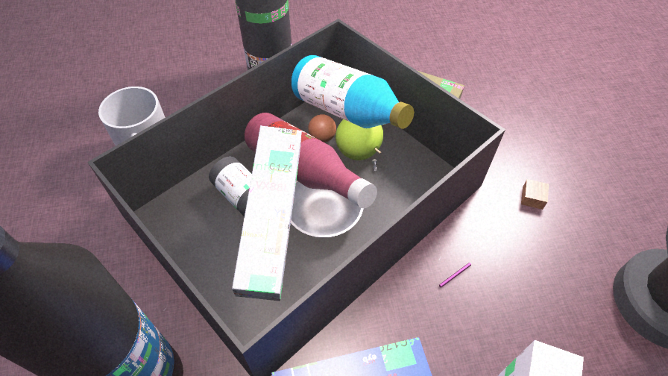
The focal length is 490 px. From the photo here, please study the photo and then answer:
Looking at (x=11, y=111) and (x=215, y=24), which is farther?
(x=215, y=24)

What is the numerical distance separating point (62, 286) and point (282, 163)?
0.905 feet

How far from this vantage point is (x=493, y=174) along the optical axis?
71.1 centimetres

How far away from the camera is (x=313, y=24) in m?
0.911

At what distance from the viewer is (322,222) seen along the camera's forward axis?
2.148 feet

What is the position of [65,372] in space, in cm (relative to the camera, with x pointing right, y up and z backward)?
(-20.0, -13.7, -36.4)

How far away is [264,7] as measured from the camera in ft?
2.221

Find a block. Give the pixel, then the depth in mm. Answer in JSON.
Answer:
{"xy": [534, 194], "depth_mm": 668}

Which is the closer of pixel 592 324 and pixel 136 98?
pixel 592 324

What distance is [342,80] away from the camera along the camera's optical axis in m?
0.630

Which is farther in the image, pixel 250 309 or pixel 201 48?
pixel 201 48

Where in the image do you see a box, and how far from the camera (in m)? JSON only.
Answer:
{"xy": [268, 215], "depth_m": 0.530}

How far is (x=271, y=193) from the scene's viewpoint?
21.28 inches

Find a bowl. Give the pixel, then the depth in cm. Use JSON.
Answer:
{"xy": [323, 212], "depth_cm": 66.4}

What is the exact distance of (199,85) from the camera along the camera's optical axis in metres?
0.816

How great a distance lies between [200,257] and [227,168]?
120 millimetres

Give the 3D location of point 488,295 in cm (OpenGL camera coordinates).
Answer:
(19.0, -13.3, -60.3)

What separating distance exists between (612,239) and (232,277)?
1.640 ft

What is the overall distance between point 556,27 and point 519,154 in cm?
33.3

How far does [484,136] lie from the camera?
62.8cm

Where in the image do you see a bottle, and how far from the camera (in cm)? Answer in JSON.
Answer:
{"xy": [349, 93], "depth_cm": 61.7}
